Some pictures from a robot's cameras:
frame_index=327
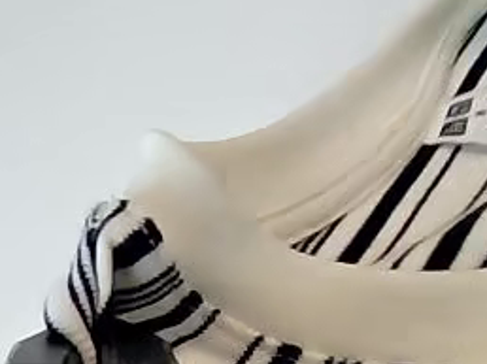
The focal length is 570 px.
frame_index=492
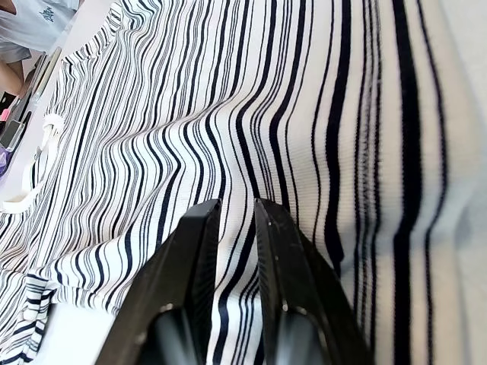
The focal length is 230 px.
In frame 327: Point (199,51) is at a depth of twenty-four centimetres.
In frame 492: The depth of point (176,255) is six centimetres.
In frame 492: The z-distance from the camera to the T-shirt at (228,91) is fifteen centimetres.
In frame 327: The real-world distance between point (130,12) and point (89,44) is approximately two centimetres.
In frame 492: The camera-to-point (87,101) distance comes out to thirty-one centimetres.
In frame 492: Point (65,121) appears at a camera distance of thirty-three centimetres.
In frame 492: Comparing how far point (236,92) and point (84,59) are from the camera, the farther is point (84,59).
